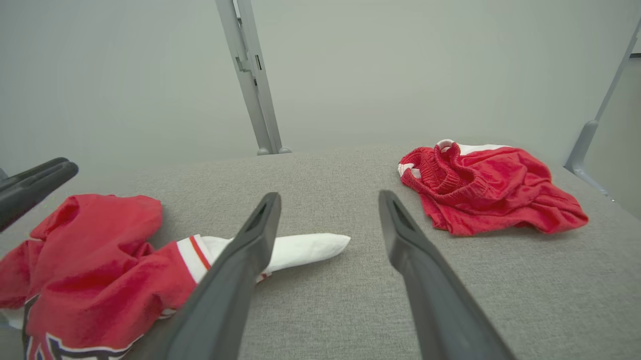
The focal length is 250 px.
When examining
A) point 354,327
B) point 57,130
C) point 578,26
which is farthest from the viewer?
point 57,130

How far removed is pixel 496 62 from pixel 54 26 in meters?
1.13

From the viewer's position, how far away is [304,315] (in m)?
0.20

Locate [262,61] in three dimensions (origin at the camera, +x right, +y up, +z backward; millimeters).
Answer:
(-148, 302, -625)

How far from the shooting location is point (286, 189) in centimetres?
34.2

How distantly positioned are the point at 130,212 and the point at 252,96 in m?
0.50

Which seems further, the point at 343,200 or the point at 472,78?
the point at 472,78

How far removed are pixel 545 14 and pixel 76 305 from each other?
91.8 centimetres

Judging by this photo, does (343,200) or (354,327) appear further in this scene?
(343,200)

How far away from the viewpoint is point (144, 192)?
0.38 m

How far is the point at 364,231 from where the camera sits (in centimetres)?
26.3

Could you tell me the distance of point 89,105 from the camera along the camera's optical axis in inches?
27.72

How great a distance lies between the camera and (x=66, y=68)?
64.5cm

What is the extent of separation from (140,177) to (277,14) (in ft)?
1.51

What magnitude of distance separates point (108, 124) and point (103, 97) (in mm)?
86

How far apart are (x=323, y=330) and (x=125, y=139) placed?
87.8 cm

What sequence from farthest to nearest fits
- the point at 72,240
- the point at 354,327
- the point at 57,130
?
the point at 57,130 > the point at 72,240 > the point at 354,327

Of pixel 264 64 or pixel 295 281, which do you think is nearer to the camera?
pixel 295 281

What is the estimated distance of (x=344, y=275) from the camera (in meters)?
0.22

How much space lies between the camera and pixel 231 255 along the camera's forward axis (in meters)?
0.07

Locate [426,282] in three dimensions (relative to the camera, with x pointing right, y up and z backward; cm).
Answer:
(3.0, -2.9, -6.9)

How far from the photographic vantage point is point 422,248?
7.9 cm

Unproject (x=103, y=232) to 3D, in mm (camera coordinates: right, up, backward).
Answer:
(-209, -51, -233)
